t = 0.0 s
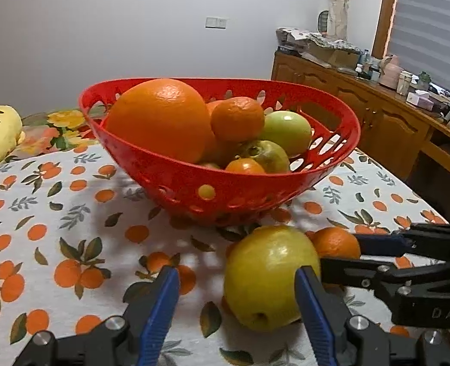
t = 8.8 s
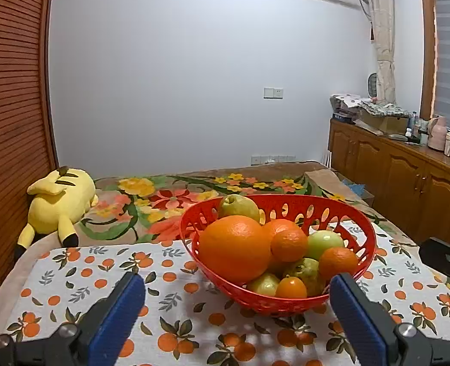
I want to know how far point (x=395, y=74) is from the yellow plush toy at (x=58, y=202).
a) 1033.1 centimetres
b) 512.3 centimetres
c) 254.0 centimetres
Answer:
c)
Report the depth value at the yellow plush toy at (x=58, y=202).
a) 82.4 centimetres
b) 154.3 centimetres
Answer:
a)
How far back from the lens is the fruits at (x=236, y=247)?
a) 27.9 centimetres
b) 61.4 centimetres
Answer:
a)
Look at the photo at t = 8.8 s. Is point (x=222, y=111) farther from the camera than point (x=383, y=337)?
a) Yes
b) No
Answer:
a)
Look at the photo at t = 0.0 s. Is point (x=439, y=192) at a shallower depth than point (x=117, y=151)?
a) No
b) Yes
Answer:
a)
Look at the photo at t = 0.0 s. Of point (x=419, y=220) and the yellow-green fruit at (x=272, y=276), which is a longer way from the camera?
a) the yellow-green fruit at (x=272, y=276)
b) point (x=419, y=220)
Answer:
b)
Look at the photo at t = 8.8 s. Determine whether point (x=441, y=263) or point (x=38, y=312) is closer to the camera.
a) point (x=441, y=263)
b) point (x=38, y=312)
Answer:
a)
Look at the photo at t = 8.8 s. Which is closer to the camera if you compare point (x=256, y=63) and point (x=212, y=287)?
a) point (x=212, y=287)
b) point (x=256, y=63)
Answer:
a)
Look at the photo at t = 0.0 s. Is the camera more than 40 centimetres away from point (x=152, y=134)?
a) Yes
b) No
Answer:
b)
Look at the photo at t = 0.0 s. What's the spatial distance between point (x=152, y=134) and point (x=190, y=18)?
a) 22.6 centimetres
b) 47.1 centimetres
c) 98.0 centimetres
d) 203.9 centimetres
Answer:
d)
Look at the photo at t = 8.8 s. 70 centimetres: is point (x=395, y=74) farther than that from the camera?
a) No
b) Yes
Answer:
b)
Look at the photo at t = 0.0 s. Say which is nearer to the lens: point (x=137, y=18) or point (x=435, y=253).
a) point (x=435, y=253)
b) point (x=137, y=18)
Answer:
a)
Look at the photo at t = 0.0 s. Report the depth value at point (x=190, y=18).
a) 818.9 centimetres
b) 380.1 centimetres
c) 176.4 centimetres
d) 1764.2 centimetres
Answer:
c)
